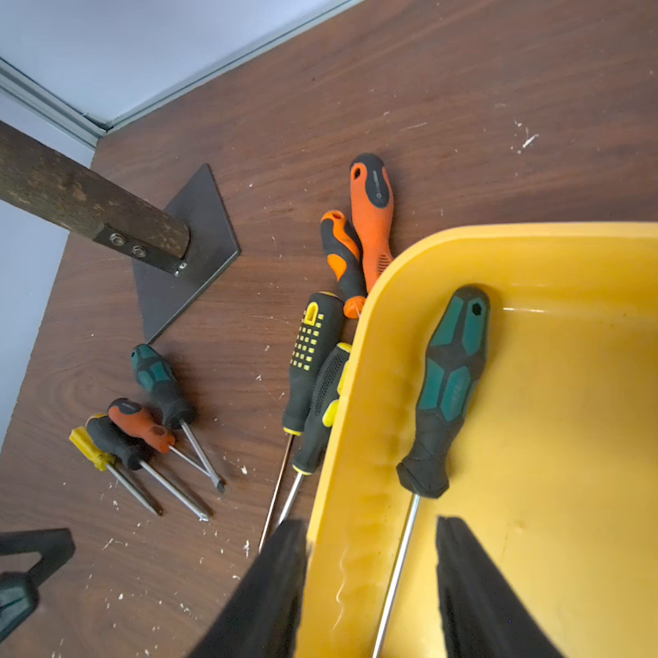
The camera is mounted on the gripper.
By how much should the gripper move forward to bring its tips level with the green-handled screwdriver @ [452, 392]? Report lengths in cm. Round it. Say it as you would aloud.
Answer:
nine centimetres
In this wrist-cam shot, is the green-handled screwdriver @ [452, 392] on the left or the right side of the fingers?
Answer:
right
